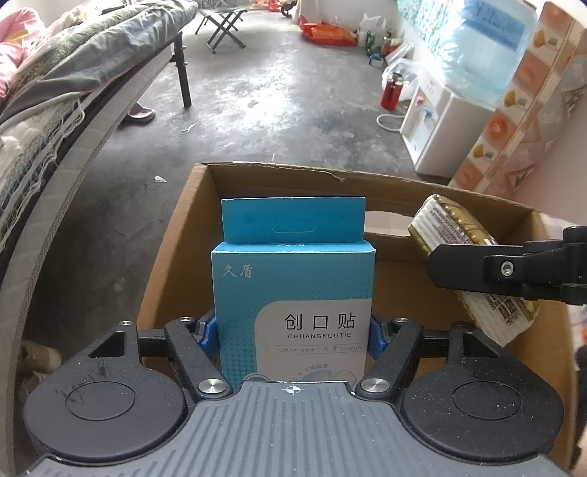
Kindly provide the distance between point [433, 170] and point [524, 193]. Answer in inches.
around 14.7 in
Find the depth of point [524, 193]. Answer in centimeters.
around 55.4 cm
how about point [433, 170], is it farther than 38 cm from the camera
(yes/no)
yes
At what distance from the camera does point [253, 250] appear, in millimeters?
around 106 mm
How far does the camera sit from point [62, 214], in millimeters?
around 445 mm
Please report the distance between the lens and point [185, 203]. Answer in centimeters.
around 15.6 cm
